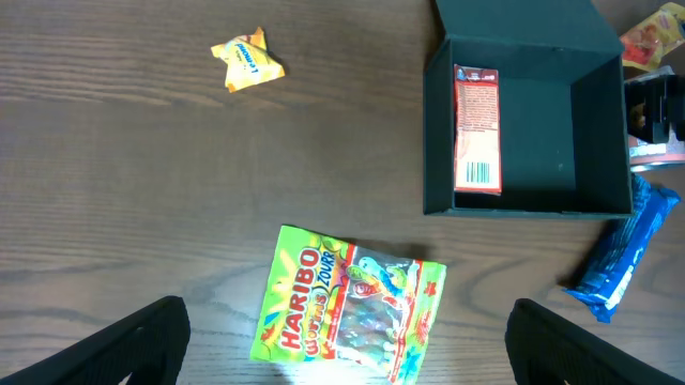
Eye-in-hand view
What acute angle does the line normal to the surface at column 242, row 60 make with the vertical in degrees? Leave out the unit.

16

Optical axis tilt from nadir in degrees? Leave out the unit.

8

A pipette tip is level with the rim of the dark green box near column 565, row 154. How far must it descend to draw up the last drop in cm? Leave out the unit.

7.6

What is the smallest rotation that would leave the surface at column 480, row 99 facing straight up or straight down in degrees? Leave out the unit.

2

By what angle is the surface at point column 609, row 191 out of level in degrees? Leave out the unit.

88

